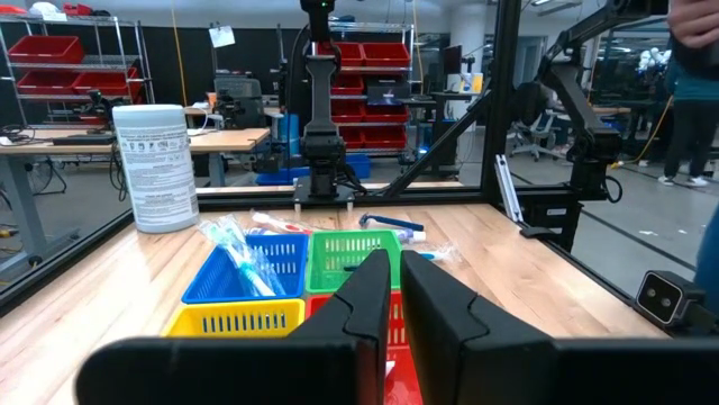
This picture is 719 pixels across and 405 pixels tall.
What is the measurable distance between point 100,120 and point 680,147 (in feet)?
16.773

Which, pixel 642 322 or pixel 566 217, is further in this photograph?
pixel 566 217

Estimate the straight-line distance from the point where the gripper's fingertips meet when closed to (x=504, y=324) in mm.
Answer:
48

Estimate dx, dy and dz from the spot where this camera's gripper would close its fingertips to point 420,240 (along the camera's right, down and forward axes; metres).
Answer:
(0.083, 0.035, 0.477)

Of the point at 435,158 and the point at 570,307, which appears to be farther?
the point at 435,158

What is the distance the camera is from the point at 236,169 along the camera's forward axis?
339.6 cm

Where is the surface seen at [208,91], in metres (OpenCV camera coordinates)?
(-1.751, -1.306, 4.112)

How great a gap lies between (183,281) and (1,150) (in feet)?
7.036

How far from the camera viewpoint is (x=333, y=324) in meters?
0.063

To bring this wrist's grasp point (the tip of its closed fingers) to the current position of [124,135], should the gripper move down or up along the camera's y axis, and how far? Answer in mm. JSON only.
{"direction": "up", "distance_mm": 132}

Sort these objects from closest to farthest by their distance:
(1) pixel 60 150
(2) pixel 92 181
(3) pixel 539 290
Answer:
(3) pixel 539 290, (1) pixel 60 150, (2) pixel 92 181

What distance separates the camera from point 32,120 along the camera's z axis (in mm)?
3741

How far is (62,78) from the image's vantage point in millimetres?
3601

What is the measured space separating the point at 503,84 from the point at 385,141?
3544 mm

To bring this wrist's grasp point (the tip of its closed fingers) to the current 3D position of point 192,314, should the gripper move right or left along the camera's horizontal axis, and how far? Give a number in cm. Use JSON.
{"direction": "left", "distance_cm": 16.2}

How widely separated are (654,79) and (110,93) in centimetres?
602.6

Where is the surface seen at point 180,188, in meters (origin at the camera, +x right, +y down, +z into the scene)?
(-0.316, -0.032, 0.629)

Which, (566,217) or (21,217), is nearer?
(566,217)

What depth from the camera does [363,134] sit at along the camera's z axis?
4165 mm

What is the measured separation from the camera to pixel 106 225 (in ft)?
2.051

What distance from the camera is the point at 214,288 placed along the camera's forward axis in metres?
0.389

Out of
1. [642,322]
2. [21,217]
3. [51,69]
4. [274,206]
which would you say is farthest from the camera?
[51,69]

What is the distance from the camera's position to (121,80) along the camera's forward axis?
11.677 feet

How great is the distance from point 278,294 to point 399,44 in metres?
4.067

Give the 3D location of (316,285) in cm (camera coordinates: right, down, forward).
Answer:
(-5.3, 9.0, 41.7)

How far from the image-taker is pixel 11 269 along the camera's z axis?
87.93 inches

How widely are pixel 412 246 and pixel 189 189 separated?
1.334 feet
